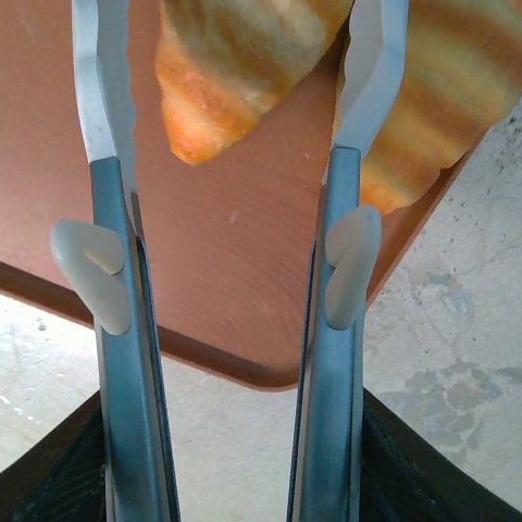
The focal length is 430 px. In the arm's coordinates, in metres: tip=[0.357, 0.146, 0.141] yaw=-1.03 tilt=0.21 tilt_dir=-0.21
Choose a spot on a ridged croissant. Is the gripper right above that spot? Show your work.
Ridged croissant: at (235, 65)
Where the gripper would land: (194, 243)
Gap right in the picture ~ 0.015 m
Gap up in the picture ~ 0.078 m
Picture right, in the arm's axes = (cos(yaw), sin(yaw)) = (cos(-1.03), sin(-1.03)) = (0.515, -0.857)
Picture up, in the arm's axes = (-sin(yaw), cos(yaw)) = (0.857, 0.515)
Move = gap right * picture right + gap up * picture up = 0.015 * (0.515, -0.857) + 0.078 * (0.857, 0.515) = (0.075, 0.027) m
Target = tip + move = (0.357, 0.146) + (0.075, 0.027) = (0.432, 0.173) m
Distance to move = sqrt(0.075**2 + 0.027**2) = 0.080 m
Lined up (within 0.02 m)? 0.080 >= 0.02, so no
